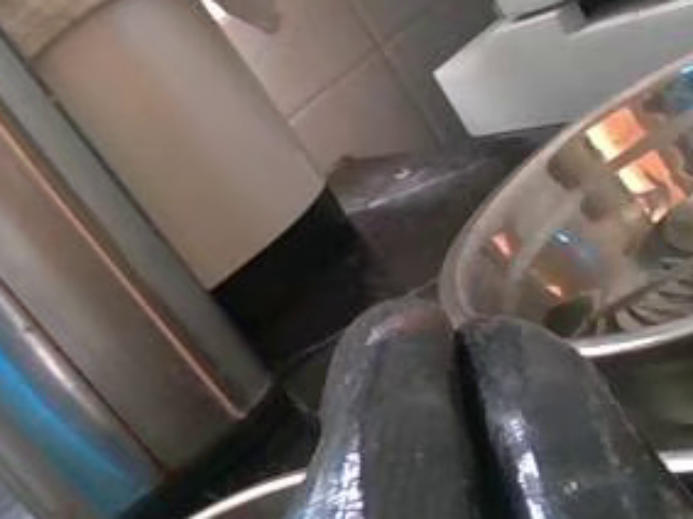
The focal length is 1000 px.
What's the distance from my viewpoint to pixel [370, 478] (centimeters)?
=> Depth: 6.6cm.
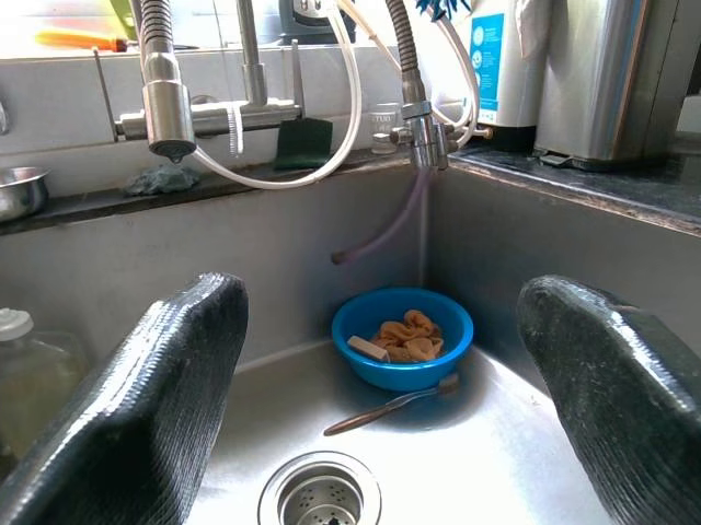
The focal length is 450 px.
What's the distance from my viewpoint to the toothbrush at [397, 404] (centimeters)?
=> Depth: 48.0cm.
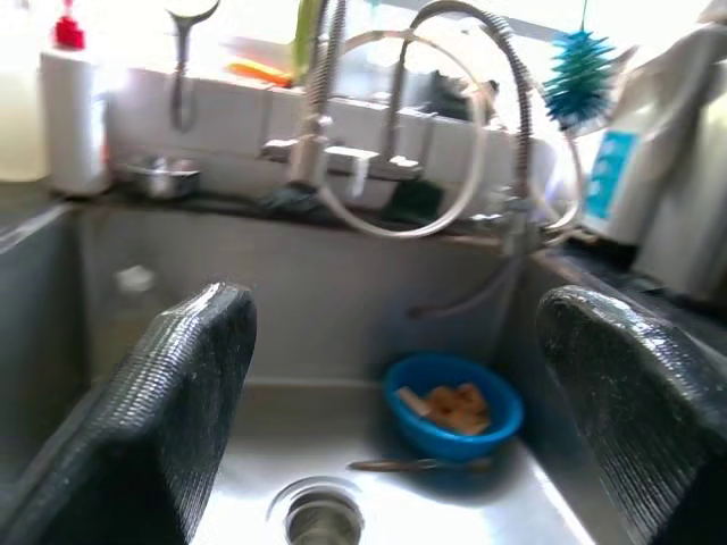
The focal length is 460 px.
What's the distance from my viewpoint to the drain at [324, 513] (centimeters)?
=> Depth: 44.4cm.
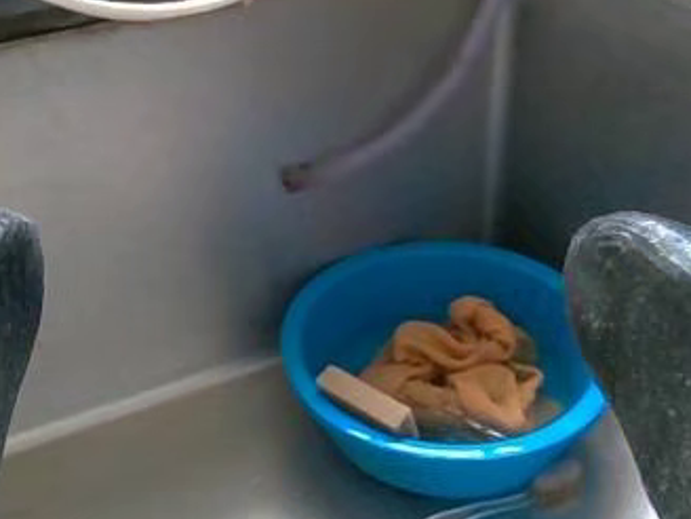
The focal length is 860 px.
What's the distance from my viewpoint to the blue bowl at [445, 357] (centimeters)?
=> Depth: 46.7cm.
